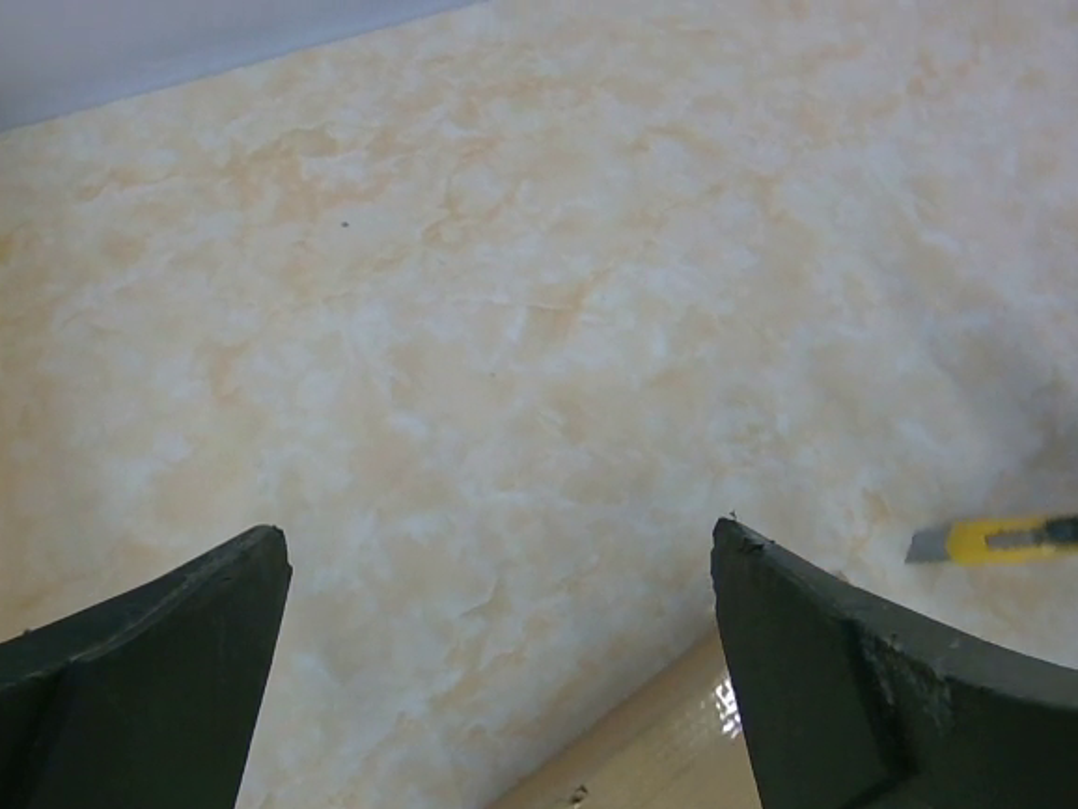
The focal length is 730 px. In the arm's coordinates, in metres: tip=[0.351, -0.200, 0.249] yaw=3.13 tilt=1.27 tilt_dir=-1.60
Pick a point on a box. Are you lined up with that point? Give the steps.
Box: pixel (644, 806)
Going straight down, the gripper lands at: (488, 667)
Offset right in the picture ≈ 0.055 m
Offset up in the picture ≈ -0.057 m
Picture right, in the arm's axes = (cos(yaw), sin(yaw)) = (cos(3.13), sin(3.13)) = (-1.000, 0.012)
Picture up, in the arm's axes = (-sin(yaw), cos(yaw)) = (-0.012, -1.000)
Move = offset right × picture right + offset up × picture up = 0.055 × (-1.000, 0.012) + (-0.057) × (-0.012, -1.000) = (-0.054, 0.058) m
Target = tip + move = (0.351, -0.200) + (-0.054, 0.058) = (0.297, -0.142) m
Length of the move = √((-0.054)² + 0.058²) = 0.079 m
Lined up (within 0.02 m)? 0.079 ≥ 0.02, so no
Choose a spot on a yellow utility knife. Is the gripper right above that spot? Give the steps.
Yellow utility knife: pixel (1026, 539)
Going straight down, the gripper lands at: (488, 667)
Offset right in the picture ≈ 0.273 m
Offset up in the picture ≈ 0.059 m
Picture right, in the arm's axes = (cos(yaw), sin(yaw)) = (cos(3.13), sin(3.13)) = (-1.000, 0.012)
Picture up, in the arm's axes = (-sin(yaw), cos(yaw)) = (-0.012, -1.000)
Move = offset right × picture right + offset up × picture up = 0.273 × (-1.000, 0.012) + 0.059 × (-0.012, -1.000) = (-0.274, -0.056) m
Target = tip + move = (0.351, -0.200) + (-0.274, -0.056) = (0.077, -0.256) m
Length of the move = √((-0.274)² + (-0.056)²) = 0.280 m
Lined up (within 0.02 m)? 0.280 ≥ 0.02, so no
